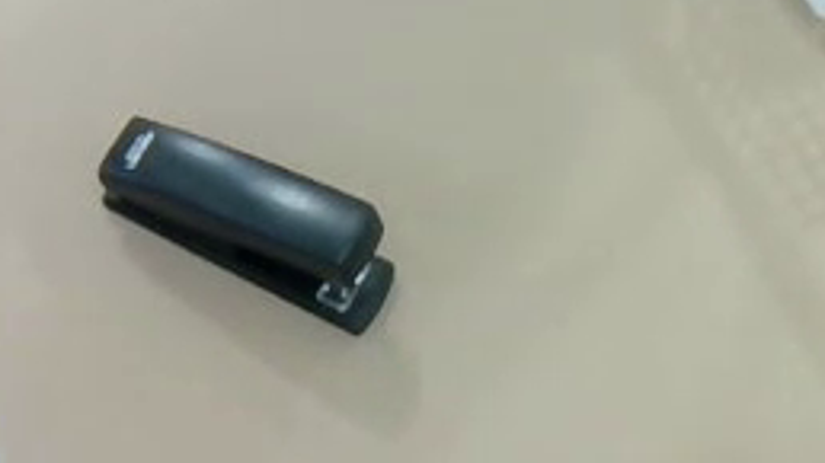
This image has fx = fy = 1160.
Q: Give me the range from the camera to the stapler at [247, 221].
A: 40.6 cm
